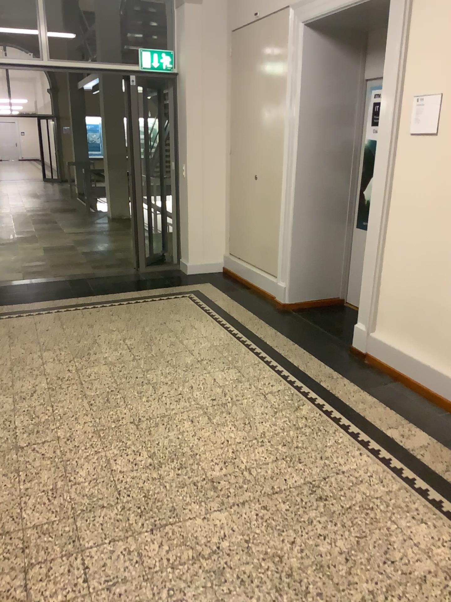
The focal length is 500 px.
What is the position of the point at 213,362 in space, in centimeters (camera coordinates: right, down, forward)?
(-8, 48, 350)

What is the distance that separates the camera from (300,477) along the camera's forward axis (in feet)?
7.57

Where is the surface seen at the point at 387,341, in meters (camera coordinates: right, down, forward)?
(1.10, 0.31, 3.34)

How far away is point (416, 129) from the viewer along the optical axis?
292cm

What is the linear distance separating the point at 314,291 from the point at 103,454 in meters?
2.75

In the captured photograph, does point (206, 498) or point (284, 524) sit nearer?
point (284, 524)

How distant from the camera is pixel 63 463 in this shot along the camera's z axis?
93.8 inches

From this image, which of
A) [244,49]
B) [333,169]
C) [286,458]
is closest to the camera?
[286,458]

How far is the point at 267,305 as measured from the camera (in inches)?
181

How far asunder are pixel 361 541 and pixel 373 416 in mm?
957

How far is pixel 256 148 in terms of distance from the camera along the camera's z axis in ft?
15.8

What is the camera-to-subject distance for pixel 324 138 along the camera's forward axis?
14.0 ft

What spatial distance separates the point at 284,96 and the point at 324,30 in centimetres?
57

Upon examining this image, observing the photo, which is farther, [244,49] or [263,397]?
[244,49]

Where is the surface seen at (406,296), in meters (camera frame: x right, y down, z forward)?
(1.16, 0.01, 3.17)

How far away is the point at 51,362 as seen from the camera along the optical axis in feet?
11.3

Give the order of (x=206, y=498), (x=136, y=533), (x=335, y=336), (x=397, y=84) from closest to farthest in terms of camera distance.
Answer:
1. (x=136, y=533)
2. (x=206, y=498)
3. (x=397, y=84)
4. (x=335, y=336)

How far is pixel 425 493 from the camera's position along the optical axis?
2.20 metres

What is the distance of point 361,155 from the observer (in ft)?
14.2

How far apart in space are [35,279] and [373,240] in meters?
3.27

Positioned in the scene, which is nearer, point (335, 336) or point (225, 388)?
point (225, 388)

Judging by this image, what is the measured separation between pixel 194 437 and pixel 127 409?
49 cm

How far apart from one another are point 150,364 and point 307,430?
4.11 feet
